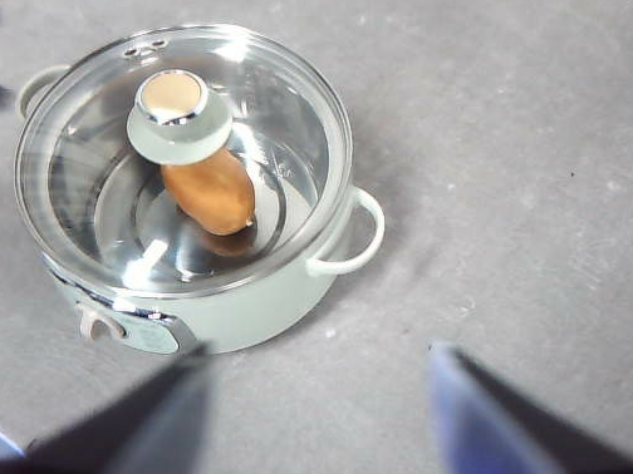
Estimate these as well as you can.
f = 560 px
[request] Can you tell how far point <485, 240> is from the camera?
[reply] About 53.5cm
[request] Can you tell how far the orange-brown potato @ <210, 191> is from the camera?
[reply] About 43.8cm
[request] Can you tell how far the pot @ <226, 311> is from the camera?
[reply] About 38.9cm
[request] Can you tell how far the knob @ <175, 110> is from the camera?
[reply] About 36.2cm
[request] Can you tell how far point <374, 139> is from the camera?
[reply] About 59.2cm
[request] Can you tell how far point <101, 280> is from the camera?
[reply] About 37.3cm
